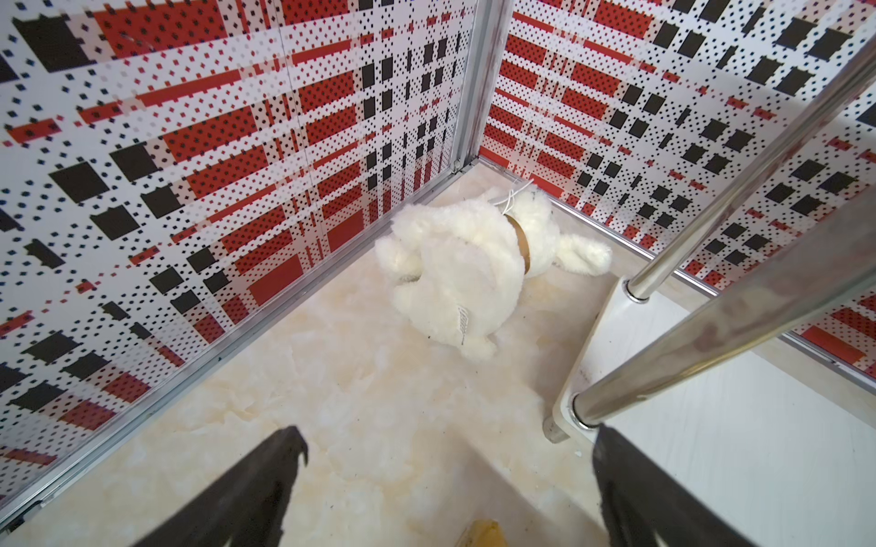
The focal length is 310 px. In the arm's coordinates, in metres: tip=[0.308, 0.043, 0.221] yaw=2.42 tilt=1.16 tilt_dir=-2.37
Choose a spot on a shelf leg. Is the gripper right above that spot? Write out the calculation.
Shelf leg: at (711, 341)
Where the gripper would land: (400, 503)
Offset right in the picture ≈ 0.145 m
Offset up in the picture ≈ 0.052 m
Picture right, in the arm's axes = (cos(yaw), sin(yaw)) = (cos(2.42), sin(2.42)) = (-0.751, 0.661)
Picture up, in the arm's axes = (-sin(yaw), cos(yaw)) = (-0.661, -0.751)
Move = offset right × picture right + offset up × picture up = 0.145 × (-0.751, 0.661) + 0.052 × (-0.661, -0.751) = (-0.143, 0.057) m
Target = tip + move = (0.308, 0.043) + (-0.143, 0.057) = (0.165, 0.100) m
Distance to move = √((-0.143)² + 0.057²) = 0.154 m
Lined up (within 0.02 m)? 0.154 ≥ 0.02, so no
